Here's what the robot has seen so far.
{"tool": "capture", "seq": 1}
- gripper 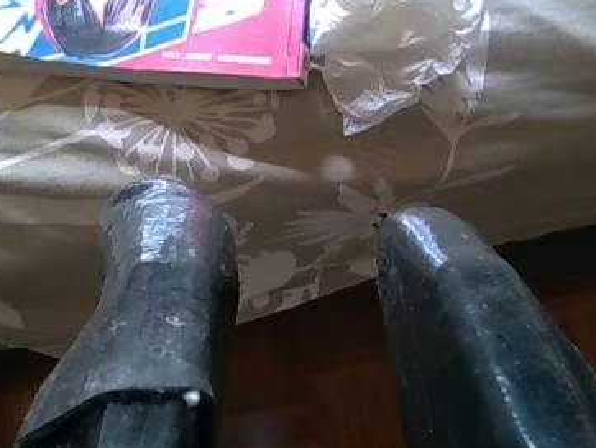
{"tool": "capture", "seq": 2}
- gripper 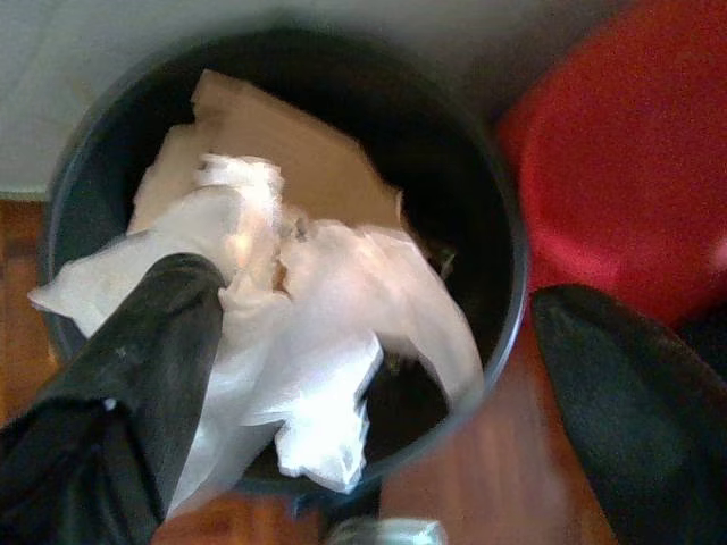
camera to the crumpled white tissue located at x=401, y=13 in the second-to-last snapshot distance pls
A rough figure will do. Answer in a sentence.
It's about 29 centimeters away.

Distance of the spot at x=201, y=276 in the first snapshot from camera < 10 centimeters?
yes

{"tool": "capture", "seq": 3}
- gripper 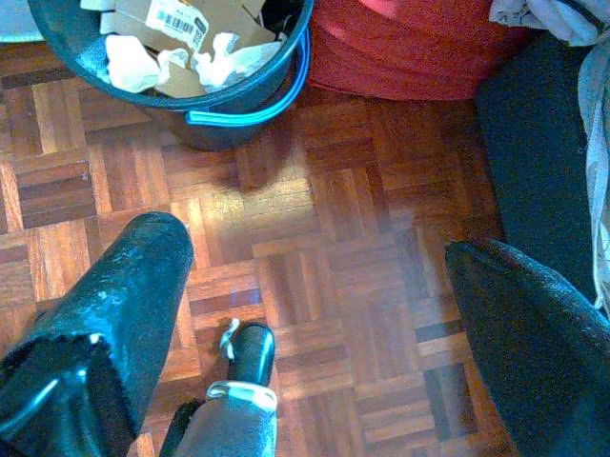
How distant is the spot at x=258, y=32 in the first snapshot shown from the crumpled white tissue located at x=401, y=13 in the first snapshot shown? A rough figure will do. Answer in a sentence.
The distance is about 6 centimeters.

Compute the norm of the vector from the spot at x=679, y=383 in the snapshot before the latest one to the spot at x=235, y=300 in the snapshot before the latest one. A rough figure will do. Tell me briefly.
Close to 8 centimeters.

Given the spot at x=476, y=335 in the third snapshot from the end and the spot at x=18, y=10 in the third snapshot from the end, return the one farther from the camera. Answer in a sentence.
It would be the spot at x=18, y=10 in the third snapshot from the end.

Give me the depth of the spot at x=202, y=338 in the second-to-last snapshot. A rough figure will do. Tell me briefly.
About 8 centimeters.

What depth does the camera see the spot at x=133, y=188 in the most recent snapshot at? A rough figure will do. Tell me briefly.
65 centimeters from the camera.

